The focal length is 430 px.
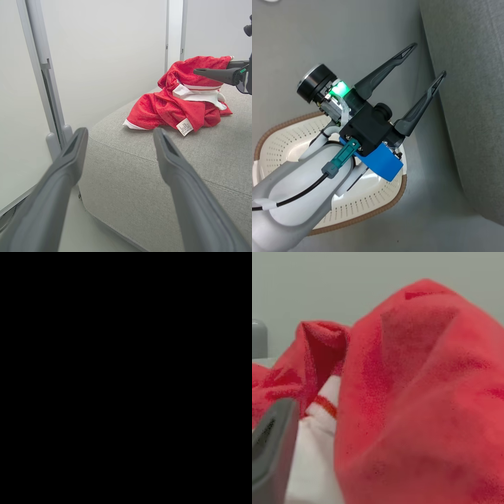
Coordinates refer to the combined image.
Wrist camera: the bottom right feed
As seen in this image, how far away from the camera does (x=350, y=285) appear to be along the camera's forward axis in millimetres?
632

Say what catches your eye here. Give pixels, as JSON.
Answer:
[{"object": "striped garment", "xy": [456, 447]}]

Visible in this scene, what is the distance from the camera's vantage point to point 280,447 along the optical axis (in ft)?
0.29

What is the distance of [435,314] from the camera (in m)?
0.12

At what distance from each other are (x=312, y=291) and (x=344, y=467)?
528 mm

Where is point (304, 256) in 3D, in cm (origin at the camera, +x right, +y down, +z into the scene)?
(-10.1, -16.5, 58.4)

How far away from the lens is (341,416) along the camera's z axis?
5.16 inches

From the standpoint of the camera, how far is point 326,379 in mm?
156

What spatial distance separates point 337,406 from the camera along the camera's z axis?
5.83 inches

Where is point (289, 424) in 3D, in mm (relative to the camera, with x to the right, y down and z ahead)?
(-20, 11, 97)

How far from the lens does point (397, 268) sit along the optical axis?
25.13 inches

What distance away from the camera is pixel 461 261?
667mm
